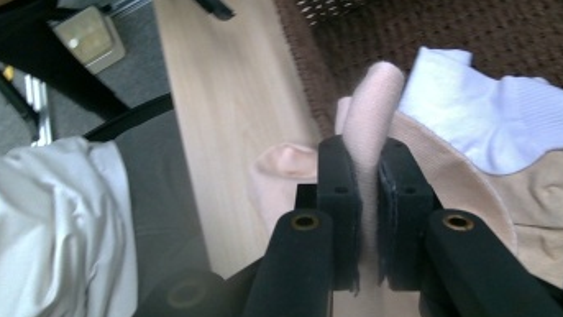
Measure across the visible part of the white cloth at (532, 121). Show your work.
Physical size ≈ 7.9 cm
Edges: (514, 172), (547, 82)
Size in pixels = √((547 - 514)² + (172 - 82)²) = 96 px
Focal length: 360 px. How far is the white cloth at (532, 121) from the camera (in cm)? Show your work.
Depth = focal length · physical size / size in pixels = 360 · 7.9 / 96 = 29.6 cm
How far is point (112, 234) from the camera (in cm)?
40.8
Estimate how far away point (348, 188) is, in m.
0.08
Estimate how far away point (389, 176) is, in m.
0.09
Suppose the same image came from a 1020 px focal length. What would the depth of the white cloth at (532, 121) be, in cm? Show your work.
Depth = focal length · physical size / size in pixels = 1020 · 7.9 / 96 = 83.9 cm
